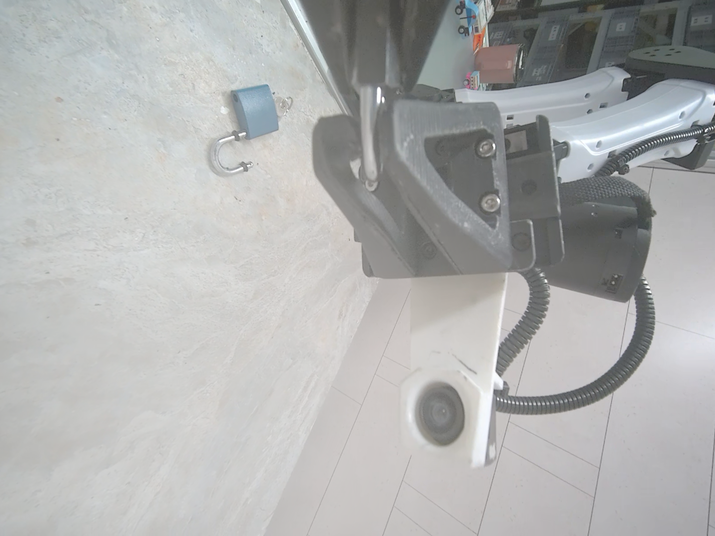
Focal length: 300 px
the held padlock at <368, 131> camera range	74 millimeters
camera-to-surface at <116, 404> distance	308 millimeters
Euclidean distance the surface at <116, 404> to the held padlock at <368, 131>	355 millimeters
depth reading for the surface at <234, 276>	364 millimeters
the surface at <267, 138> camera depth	347 millimeters
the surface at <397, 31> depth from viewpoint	64 millimeters
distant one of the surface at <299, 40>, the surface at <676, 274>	The surface at <676, 274>
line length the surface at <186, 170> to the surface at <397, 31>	286 millimeters
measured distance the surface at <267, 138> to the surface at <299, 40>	114 millimeters
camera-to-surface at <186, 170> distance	293 millimeters
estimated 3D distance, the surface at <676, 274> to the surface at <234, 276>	698 millimeters
